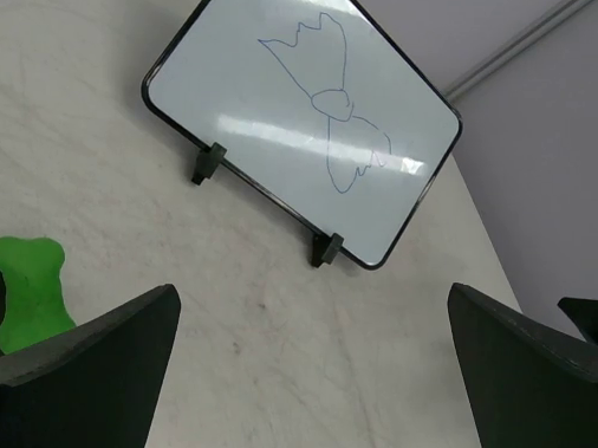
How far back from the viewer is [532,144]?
0.89 metres

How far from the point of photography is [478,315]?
0.393 ft

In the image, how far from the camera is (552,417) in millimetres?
82

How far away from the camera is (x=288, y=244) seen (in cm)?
45.7

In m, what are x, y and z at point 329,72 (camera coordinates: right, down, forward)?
(0.029, -0.144, 0.445)

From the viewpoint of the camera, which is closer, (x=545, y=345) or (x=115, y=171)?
(x=545, y=345)

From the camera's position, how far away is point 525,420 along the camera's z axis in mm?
92

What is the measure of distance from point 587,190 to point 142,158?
77.5 centimetres

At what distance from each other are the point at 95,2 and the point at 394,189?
13.16 inches

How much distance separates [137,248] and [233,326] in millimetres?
94

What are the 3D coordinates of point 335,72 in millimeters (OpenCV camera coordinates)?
(35, -145, 448)

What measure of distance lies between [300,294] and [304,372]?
0.244 feet

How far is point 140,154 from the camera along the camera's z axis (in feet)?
1.26

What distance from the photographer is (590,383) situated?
0.07m

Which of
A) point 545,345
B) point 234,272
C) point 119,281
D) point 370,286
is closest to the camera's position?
point 545,345

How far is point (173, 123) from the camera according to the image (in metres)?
0.39

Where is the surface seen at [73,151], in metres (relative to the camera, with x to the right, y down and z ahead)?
(-0.164, -0.052, 0.344)

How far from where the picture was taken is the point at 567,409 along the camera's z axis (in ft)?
0.25

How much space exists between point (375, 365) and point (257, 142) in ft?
0.81

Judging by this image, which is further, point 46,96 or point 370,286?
point 370,286

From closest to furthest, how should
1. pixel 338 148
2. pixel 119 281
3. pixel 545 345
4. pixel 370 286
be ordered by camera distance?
pixel 545 345
pixel 119 281
pixel 338 148
pixel 370 286

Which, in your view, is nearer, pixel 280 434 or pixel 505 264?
pixel 280 434

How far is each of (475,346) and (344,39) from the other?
38.8cm
